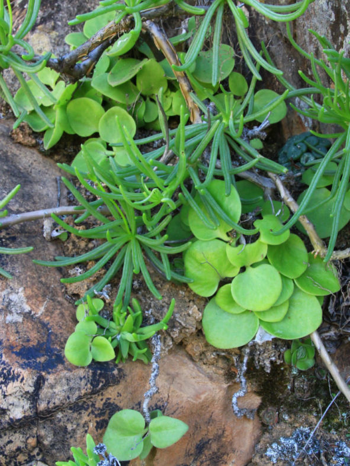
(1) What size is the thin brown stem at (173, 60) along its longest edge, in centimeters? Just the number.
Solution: 7
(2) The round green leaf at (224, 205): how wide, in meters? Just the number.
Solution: 0.04
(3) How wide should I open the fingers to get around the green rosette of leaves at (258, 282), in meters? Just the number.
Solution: 0.09
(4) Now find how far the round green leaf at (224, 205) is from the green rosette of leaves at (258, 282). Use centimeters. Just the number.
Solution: 5
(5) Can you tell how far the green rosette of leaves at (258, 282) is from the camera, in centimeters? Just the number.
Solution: 37
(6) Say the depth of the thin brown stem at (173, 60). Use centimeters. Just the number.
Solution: 41
